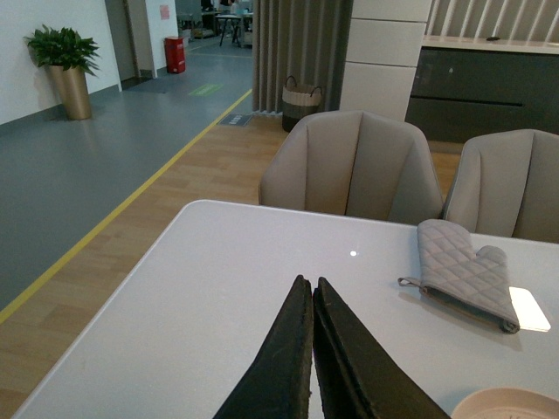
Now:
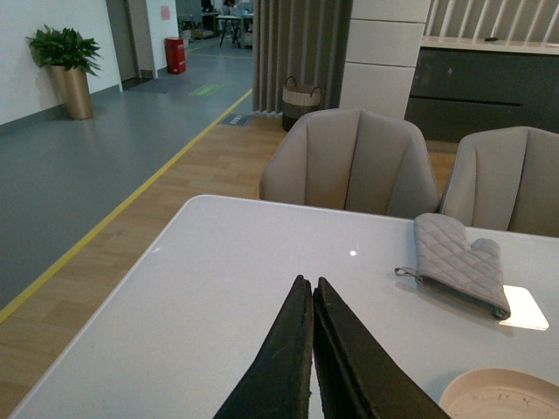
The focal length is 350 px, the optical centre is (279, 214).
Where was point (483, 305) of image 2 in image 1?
[490, 317]
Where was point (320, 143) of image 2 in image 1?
[321, 146]
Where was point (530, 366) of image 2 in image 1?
[541, 383]
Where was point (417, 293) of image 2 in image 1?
[421, 305]
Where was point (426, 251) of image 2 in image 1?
[430, 260]
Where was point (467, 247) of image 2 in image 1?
[473, 255]
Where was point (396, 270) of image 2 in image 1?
[400, 280]
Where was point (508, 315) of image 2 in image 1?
[517, 329]
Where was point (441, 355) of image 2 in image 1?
[447, 372]
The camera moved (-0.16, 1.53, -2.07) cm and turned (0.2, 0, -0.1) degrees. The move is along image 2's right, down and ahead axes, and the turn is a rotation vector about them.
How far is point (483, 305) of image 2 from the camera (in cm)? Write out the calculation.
Match in image 1: (490, 317)
Lens distortion: small
Corrected for the turn = (490, 317) rotated by (-0.2, 0, 0.1) degrees = (490, 319)
Parallax in y = 319 - 305 = 14 px
Pixels from centre = 319 - 214 = 105 px
Depth = (focal length × move down - pixels from centre × move ahead) / parallax = (350 × 1.53 - 105 × (-2.07)) / 14 = (535.5 - (-217.35)) / 14 = 752.85 / 14 = 53.8 cm
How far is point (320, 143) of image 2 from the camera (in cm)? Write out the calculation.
Match in image 1: (321, 146)
Lens distortion: small
Corrected for the turn = (321, 146) rotated by (-0.2, 0, 0.1) degrees = (321, 147)
Parallax in y = 147 - 143 = 4 px, too small to triangulate
Depth by eye ≈ 89.7 cm
